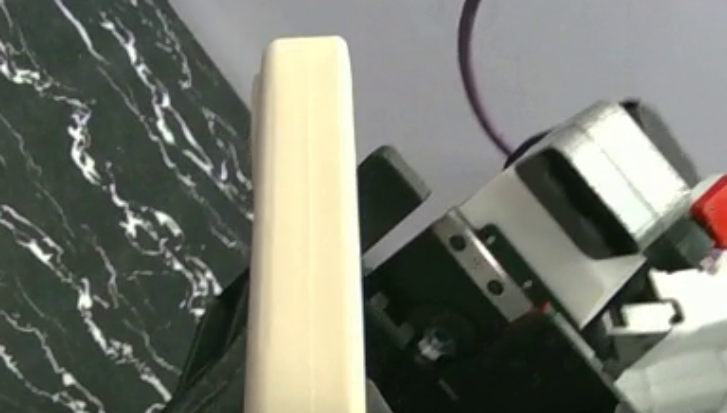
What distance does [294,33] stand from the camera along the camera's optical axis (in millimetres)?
780

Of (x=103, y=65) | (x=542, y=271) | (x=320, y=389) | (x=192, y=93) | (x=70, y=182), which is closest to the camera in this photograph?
(x=320, y=389)

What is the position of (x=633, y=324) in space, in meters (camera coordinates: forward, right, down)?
(0.374, 0.122, 0.054)

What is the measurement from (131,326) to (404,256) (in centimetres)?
27.5

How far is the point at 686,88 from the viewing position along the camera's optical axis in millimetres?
734

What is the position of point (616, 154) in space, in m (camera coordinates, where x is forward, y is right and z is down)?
(0.244, 0.073, -0.015)

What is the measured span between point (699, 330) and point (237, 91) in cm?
49.1

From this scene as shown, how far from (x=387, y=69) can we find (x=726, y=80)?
29.3 cm

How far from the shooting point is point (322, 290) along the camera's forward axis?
0.286 ft

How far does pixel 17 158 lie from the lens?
494 mm

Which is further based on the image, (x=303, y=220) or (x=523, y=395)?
(x=523, y=395)

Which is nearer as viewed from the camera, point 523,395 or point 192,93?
point 523,395

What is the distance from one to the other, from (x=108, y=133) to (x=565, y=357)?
0.409 metres

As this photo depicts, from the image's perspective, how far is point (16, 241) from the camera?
0.458 meters

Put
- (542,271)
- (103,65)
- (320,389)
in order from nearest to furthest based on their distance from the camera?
(320,389) → (542,271) → (103,65)

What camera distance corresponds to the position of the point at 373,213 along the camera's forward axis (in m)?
0.265

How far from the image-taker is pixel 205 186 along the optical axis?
652mm

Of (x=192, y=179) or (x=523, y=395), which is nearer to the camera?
(x=523, y=395)

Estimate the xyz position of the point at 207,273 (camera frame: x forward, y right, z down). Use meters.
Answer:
(0.597, -0.116, 0.050)

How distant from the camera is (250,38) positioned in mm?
788

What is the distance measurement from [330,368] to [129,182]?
51.7cm

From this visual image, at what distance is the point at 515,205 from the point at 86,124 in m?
0.379

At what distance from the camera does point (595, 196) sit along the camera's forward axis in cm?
24.3
